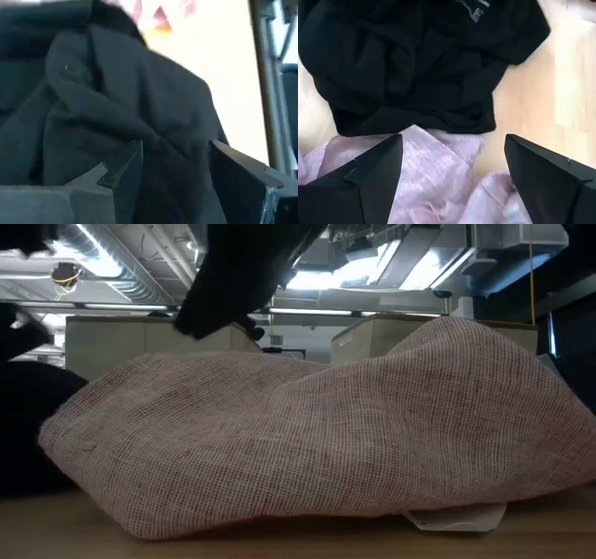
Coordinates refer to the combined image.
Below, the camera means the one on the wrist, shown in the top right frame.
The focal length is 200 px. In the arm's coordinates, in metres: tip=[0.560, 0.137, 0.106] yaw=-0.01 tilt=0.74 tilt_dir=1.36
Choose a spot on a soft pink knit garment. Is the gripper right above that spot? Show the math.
Soft pink knit garment: pixel (430, 186)
Going straight down, the gripper lands at: (433, 161)
Gap right in the picture ≈ -0.003 m
Gap up in the picture ≈ -0.020 m
Picture right, in the arm's axes = (cos(yaw), sin(yaw)) = (cos(-0.01), sin(-0.01)) = (1.000, -0.010)
Picture up, in the arm's axes = (-sin(yaw), cos(yaw)) = (0.010, 1.000)
Move = gap right × picture right + gap up × picture up = -0.003 × (1.000, -0.010) + (-0.020) × (0.010, 1.000) = (-0.003, -0.020) m
Goal = tip + move = (0.560, 0.137) + (-0.003, -0.020) = (0.557, 0.117) m
Length of the move = √((-0.003)² + (-0.020)²) = 0.02022 m
Lined up (within 0.02 m)? 0.02022 ≥ 0.02, so no
